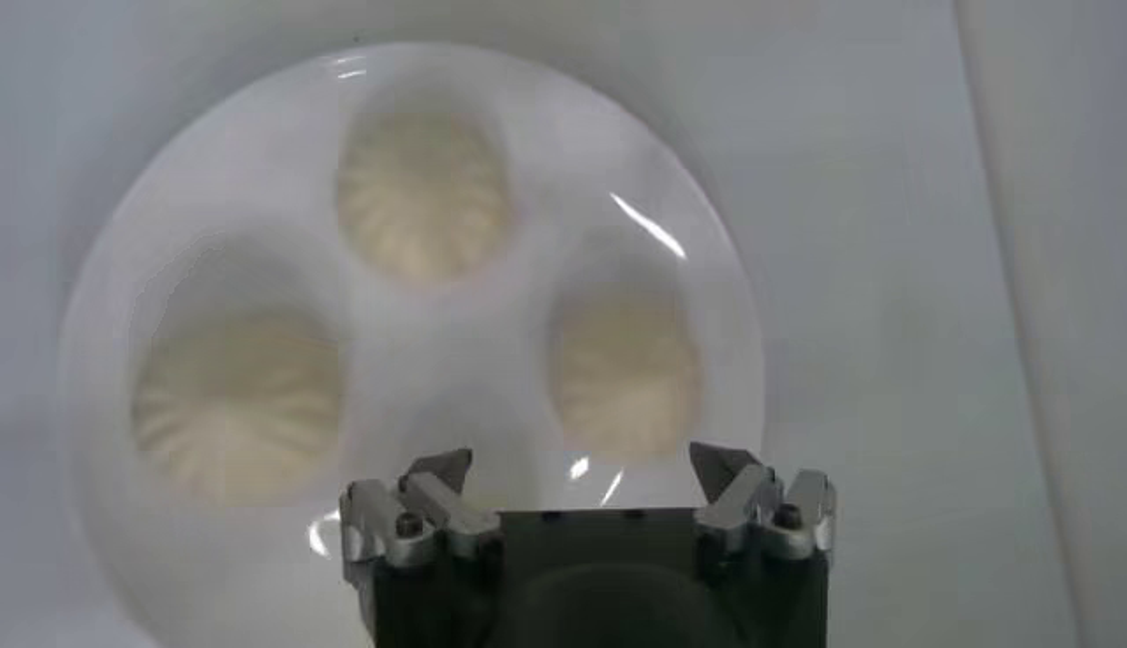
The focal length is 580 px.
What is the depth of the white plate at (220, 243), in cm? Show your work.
True size ≈ 30.8 cm
Edges: (71, 463), (703, 197)
Size in the image = √((703 − 71)² + (463 − 197)²) = 686 px
Distance = focal length × true size ÷ size in the image = 580 × 30.8 ÷ 686 = 26.0 cm
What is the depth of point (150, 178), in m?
0.24
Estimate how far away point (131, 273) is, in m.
0.24
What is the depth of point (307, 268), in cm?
27.4
